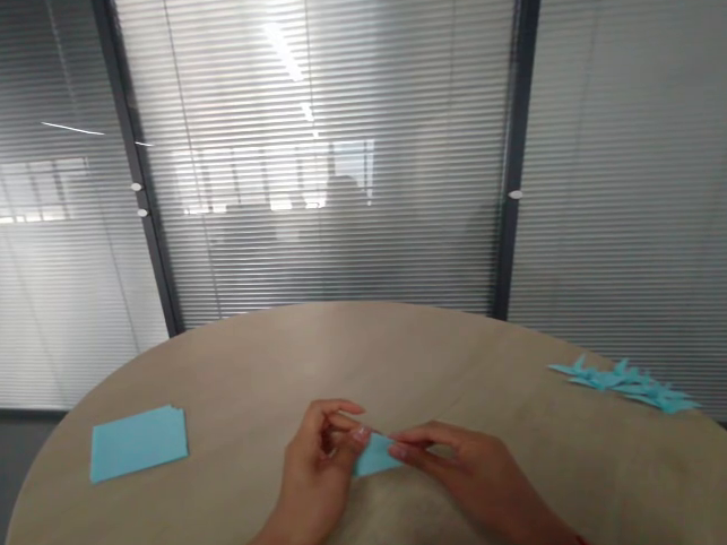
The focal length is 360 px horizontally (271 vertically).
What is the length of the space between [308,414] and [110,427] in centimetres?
34.0

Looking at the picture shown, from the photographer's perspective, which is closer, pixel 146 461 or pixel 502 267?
pixel 146 461

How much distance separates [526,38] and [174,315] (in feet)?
4.922

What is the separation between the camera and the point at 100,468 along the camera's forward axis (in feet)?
1.259

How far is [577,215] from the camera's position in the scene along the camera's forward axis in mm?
1185

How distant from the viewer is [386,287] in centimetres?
204.9

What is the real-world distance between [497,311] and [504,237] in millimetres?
330

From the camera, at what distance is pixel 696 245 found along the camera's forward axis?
127.6cm

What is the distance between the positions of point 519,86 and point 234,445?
1.244 meters

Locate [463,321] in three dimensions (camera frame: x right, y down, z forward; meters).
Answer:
(0.206, 0.136, 0.846)

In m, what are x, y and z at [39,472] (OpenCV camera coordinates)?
(-0.371, 0.308, 0.372)

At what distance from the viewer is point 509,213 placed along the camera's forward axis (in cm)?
115.3

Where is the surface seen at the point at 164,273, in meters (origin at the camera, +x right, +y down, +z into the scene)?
(-0.685, 0.007, 1.147)

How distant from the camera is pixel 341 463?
0.305 metres

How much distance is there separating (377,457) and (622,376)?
1.559 feet

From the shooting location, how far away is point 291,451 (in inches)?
12.06

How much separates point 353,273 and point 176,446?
5.478 ft

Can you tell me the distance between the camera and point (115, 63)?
33.68 inches

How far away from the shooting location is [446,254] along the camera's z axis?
6.689 feet
